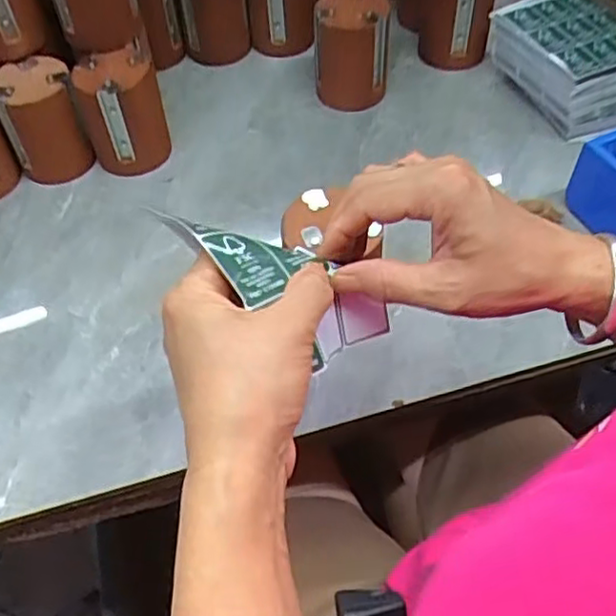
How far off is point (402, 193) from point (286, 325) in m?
0.093

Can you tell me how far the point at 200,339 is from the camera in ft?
1.009

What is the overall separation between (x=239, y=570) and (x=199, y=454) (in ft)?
0.162

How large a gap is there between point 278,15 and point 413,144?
0.699 ft

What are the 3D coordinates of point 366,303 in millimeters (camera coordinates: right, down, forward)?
(33, -2, 386)

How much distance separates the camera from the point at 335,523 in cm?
59.7

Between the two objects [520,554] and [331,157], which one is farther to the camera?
[331,157]

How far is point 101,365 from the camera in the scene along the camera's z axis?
570 mm

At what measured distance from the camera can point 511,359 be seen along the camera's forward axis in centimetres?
55.4

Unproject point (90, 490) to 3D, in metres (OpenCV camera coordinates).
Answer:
(-0.160, 0.134, 0.504)

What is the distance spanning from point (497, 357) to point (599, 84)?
31.3cm

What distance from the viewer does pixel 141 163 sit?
2.272 feet

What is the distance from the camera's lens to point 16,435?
53.3 cm

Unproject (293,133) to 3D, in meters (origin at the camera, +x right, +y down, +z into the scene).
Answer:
(-0.016, -0.188, 0.736)

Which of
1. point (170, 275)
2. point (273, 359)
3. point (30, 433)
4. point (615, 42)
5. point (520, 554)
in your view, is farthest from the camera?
point (615, 42)

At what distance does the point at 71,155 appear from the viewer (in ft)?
2.254

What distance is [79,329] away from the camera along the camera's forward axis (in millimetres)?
595

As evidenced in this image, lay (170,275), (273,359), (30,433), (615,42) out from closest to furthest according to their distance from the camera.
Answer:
(273,359)
(30,433)
(170,275)
(615,42)

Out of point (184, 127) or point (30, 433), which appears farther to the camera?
point (184, 127)

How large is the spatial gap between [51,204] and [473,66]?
0.499m

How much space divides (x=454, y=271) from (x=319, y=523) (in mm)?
326

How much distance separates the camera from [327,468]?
0.659 metres

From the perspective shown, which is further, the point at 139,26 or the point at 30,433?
the point at 139,26
